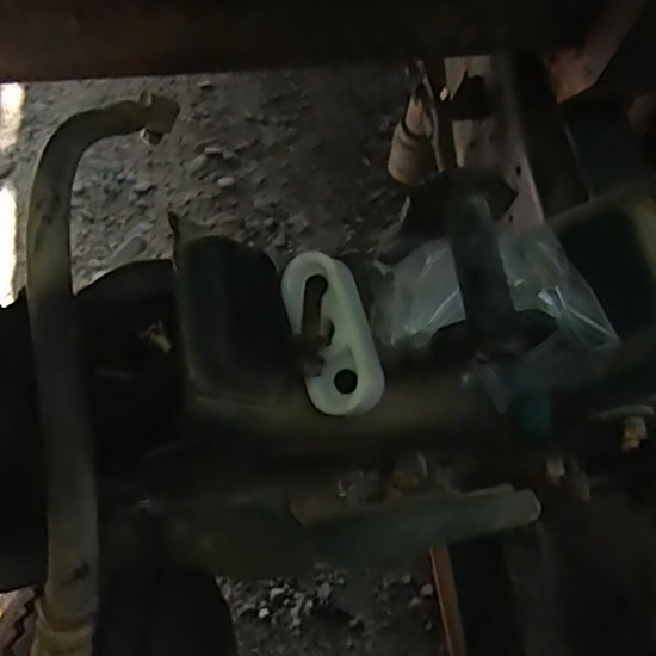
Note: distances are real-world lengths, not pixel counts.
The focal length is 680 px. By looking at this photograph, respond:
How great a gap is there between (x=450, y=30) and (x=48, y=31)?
286mm

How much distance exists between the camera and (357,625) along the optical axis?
110.4 cm

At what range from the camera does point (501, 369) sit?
0.879 feet

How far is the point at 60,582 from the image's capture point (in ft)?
0.821

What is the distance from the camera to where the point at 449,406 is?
28.9 centimetres

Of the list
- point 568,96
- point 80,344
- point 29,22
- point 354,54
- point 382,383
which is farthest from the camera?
point 568,96

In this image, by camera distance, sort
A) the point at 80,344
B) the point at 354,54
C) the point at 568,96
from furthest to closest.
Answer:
1. the point at 568,96
2. the point at 354,54
3. the point at 80,344

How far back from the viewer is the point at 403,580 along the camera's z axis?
1.127m

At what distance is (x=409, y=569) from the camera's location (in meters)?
1.129

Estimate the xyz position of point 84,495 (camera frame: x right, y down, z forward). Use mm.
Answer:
(-92, 63, 256)

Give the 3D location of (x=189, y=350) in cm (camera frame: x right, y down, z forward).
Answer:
(-4.9, 0.8, 23.7)

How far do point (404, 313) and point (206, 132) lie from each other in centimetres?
129.4

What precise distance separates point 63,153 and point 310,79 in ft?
3.858

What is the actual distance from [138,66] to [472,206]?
0.365 metres

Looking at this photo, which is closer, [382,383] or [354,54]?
[382,383]

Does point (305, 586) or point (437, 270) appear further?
point (305, 586)

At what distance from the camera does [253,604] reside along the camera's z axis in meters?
1.102

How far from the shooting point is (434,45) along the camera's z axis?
1.693 ft

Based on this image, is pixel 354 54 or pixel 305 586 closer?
pixel 354 54

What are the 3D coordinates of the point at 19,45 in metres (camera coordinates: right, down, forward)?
(-0.211, -0.193, 0.465)

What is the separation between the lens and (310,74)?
1.402 m

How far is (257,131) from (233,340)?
126.7 centimetres

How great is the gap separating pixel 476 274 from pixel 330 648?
3.396ft
